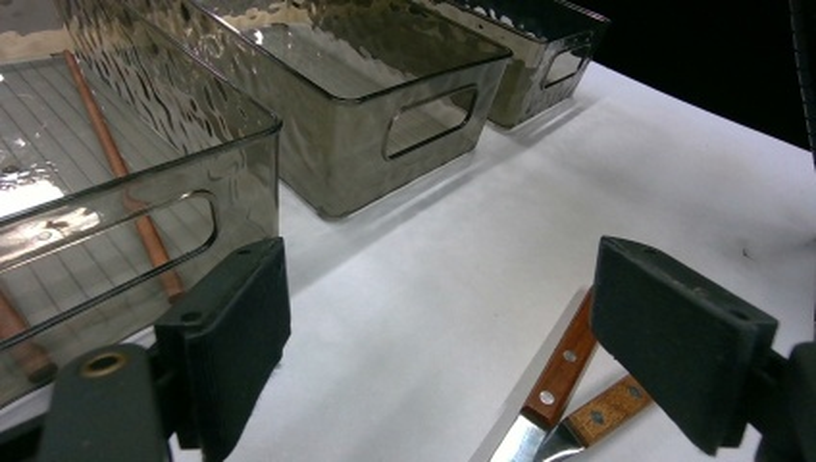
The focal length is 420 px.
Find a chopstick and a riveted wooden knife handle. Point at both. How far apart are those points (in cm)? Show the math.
Chopstick: pixel (114, 158), depth ~ 23.1 cm
Riveted wooden knife handle: pixel (545, 405), depth ~ 16.9 cm
Difference across the image ~ 24.6 cm
Depth difference = 23.1 - 16.9 = 6.2 cm
Total distance = sqrt(difference across the image**2 + depth difference**2) = sqrt(24.6**2 + 6.2**2) = 25.4 cm
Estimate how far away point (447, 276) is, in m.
0.23
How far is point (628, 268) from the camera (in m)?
0.09
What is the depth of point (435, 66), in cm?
32.0
